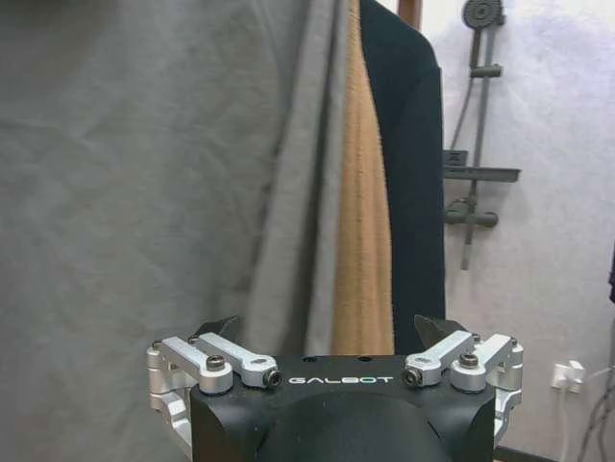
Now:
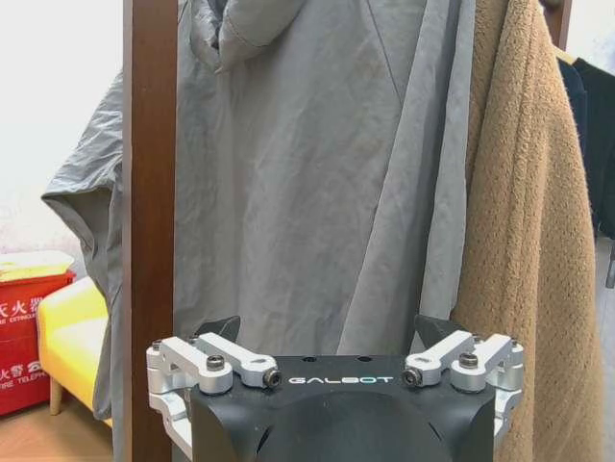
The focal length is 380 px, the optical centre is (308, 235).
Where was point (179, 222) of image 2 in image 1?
out of view
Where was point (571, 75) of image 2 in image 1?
[417, 48]
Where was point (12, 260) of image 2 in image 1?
out of view
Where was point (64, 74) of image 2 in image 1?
out of view
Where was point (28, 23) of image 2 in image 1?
out of view
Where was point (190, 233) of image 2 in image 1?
out of view
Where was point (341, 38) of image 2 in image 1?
out of view
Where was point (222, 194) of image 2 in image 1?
out of view
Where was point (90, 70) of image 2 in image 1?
out of view
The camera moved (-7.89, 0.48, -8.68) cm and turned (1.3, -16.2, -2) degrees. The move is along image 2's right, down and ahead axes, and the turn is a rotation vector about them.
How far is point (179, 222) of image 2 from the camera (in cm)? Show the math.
Match in image 1: out of view, so can't triangulate
Estimated depth ≈ 39.4 cm
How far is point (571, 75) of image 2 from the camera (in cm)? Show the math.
Match in image 1: (417, 48)
Lens distortion: small
Corrected for the turn = (417, 48) rotated by (-1.3, 16.2, 2) degrees = (553, 40)
Disparity in y = 40 - 75 = -35 px
Pixels from centre = 40 - 235 = -195 px
Depth = (focal length · move down - pixels from centre · move ahead) / disparity = (380 · 0.48 - (-195) · (-8.68)) / (-35) = (182.4 - 1692.6) / (-35) = -1510.2 / (-35) = 43.1 cm
